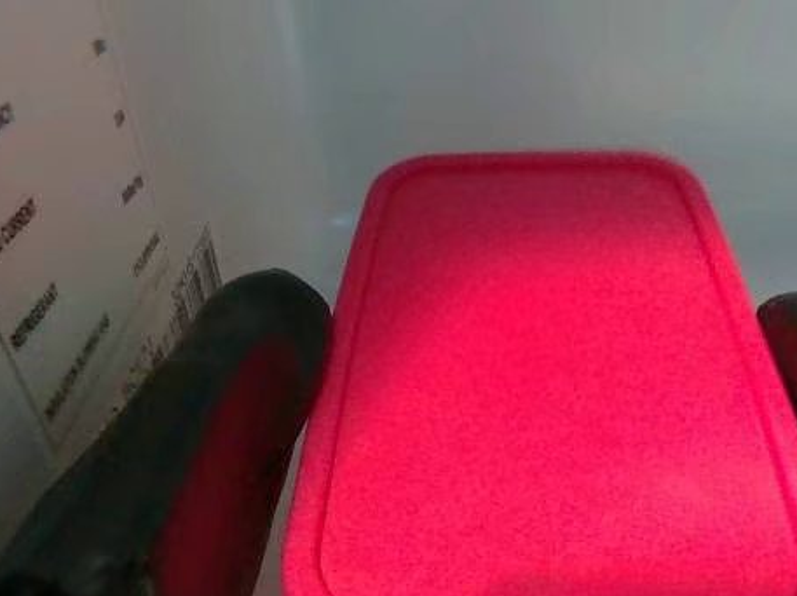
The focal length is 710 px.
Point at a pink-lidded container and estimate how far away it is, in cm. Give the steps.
Location: (557, 471)
Edges: (314, 410), (790, 410)
Size in the image = 790 - 314 = 476 px
True size ≈ 5.4 cm
Distance from the camera = focal length × true size / size in the image = 710 × 5.4 / 476 = 8.1 cm
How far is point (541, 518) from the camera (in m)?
0.07
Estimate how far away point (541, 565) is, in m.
0.07
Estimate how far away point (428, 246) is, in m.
0.10
